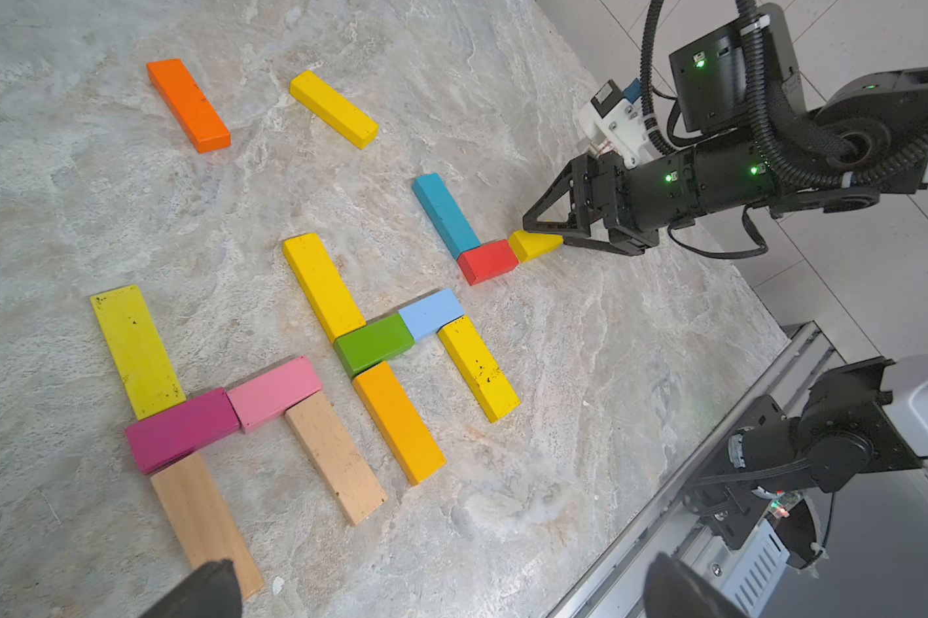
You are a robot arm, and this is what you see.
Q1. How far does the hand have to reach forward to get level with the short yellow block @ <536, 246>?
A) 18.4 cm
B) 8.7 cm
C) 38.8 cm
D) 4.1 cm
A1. C

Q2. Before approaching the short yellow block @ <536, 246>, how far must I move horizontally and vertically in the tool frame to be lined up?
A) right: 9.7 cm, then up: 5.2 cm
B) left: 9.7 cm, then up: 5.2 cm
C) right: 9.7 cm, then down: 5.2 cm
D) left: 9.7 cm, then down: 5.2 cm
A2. C

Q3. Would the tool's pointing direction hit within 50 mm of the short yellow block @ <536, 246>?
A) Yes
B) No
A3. B

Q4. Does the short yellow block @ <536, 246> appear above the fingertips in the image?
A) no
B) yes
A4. B

